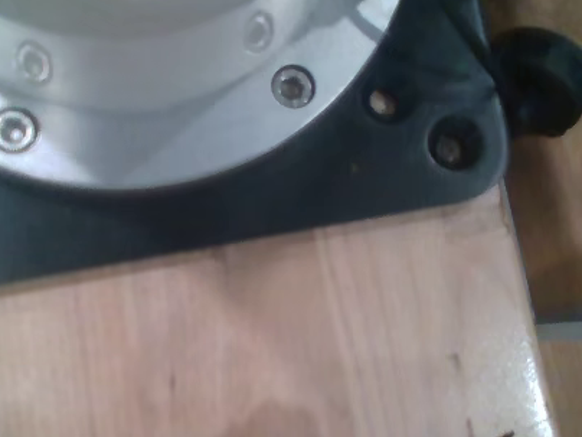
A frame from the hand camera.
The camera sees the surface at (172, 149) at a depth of 6.1 inches.
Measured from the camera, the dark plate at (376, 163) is 7.3 inches away.
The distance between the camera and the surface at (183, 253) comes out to 7.1 inches.
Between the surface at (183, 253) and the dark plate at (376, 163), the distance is 1.8 inches.
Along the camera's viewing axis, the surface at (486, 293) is 7.4 inches out.
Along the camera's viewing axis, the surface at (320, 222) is 7.2 inches out.
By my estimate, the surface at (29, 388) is 6.8 inches from the camera.
